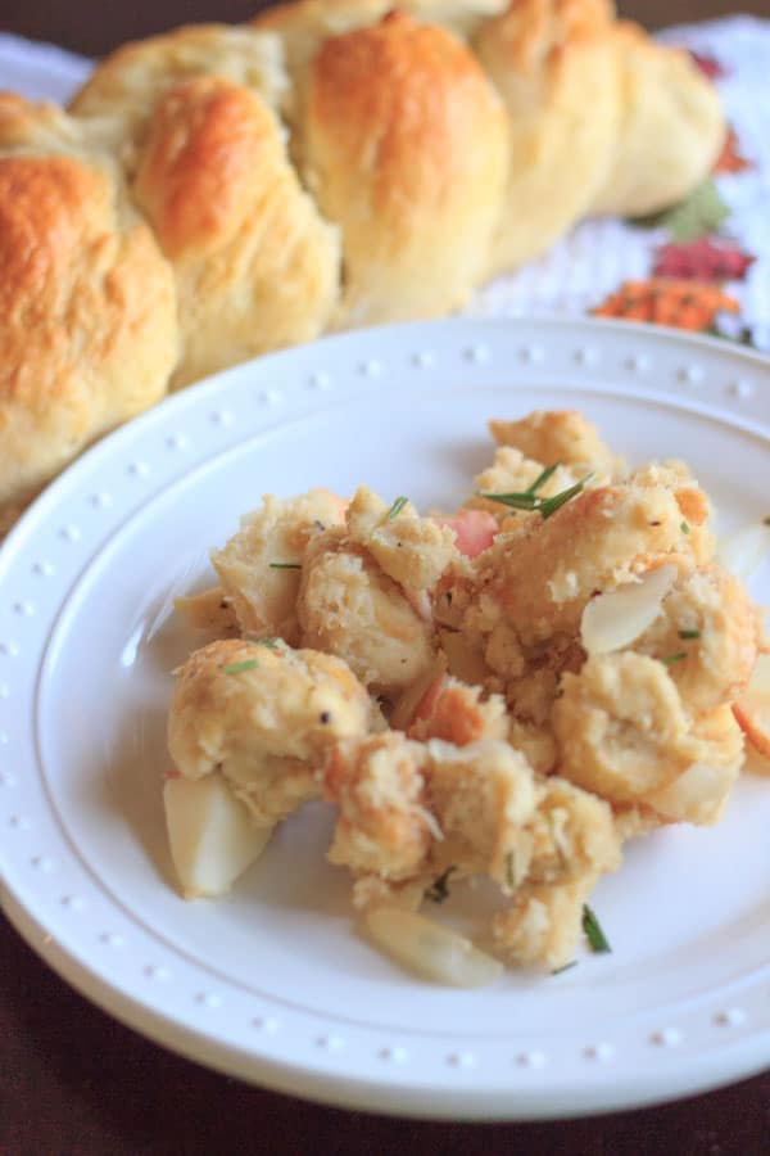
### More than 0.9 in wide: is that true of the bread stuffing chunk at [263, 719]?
Yep

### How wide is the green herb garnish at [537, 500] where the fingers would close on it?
0.4 in

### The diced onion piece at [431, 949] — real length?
1.2 in

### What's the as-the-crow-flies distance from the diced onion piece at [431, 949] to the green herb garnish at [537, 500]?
5.1 in

